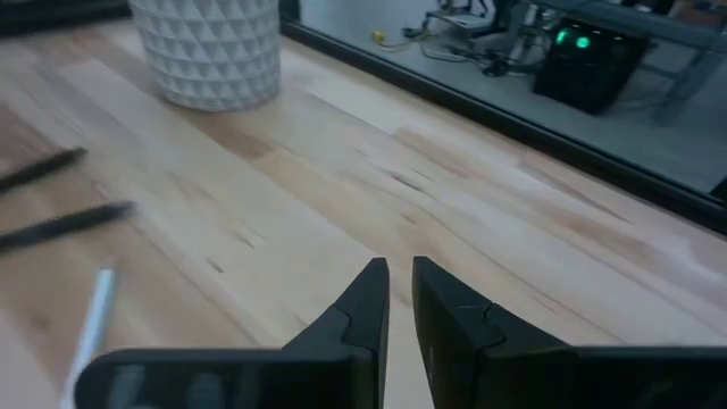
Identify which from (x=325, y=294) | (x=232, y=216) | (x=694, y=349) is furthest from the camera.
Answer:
(x=232, y=216)

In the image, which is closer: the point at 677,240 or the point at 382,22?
the point at 677,240

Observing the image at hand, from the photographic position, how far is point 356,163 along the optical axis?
333mm

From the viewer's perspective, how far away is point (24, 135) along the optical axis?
31.1cm

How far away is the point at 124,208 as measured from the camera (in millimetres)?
259

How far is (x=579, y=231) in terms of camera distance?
0.977ft

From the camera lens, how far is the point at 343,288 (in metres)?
0.24

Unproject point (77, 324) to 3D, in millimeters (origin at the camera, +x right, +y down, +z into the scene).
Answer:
(-157, 65, 200)

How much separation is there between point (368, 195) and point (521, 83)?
2.76 metres

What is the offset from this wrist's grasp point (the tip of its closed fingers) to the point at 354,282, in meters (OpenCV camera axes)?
(-0.013, -0.001, -0.023)

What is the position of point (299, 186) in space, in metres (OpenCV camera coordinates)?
(-0.053, -0.015, 0.302)

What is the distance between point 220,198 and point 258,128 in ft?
0.33

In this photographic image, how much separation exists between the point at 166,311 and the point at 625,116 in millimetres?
2965

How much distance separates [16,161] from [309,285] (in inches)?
10.19

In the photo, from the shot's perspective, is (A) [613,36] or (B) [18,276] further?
(A) [613,36]

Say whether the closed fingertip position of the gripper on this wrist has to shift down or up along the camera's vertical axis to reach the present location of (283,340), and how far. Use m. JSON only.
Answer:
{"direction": "down", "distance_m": 0.057}

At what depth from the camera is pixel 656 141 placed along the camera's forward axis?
2232 mm

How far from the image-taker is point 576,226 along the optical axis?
30.2 cm

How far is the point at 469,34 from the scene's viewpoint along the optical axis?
3.08 m

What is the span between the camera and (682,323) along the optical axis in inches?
9.52

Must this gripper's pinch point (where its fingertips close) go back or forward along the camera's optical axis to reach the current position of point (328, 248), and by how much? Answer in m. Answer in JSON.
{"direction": "forward", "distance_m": 0.149}

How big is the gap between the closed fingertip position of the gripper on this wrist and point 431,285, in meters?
0.03

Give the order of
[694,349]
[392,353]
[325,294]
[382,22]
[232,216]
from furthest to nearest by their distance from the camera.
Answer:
[382,22] → [232,216] → [325,294] → [392,353] → [694,349]

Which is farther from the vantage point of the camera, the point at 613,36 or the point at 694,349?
the point at 613,36

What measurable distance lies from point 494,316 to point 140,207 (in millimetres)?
274

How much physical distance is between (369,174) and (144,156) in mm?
191

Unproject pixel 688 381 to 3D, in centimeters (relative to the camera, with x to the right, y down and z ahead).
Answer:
(3.1, 1.7, 3.5)
